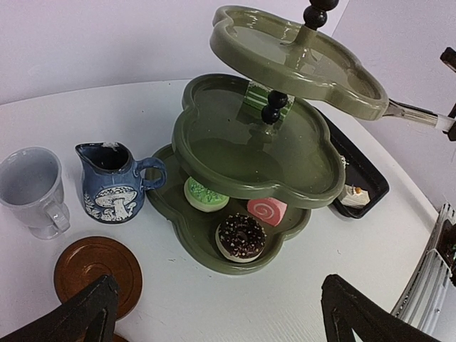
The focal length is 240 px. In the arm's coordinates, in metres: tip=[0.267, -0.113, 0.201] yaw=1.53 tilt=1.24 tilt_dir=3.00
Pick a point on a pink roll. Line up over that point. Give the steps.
Pink roll: at (269, 209)
Where the gripper would land: (172, 332)
Offset right in the picture ~ 0.121 m
Offset up in the picture ~ 0.177 m
Picture right, in the arm's axes = (cos(yaw), sin(yaw)) = (cos(1.53), sin(1.53)) = (0.041, 0.999)
Picture up, in the arm's axes = (-sin(yaw), cos(yaw)) = (-0.999, 0.041)
Move = offset right * picture right + offset up * picture up = 0.121 * (0.041, 0.999) + 0.177 * (-0.999, 0.041) = (-0.172, 0.128) m
Goal = tip + move = (0.267, -0.113) + (-0.172, 0.128) = (0.095, 0.015) m
Length of the move = sqrt((-0.172)**2 + 0.128**2) = 0.214 m
Lined up already (within 0.02 m)? 0.214 >= 0.02, so no
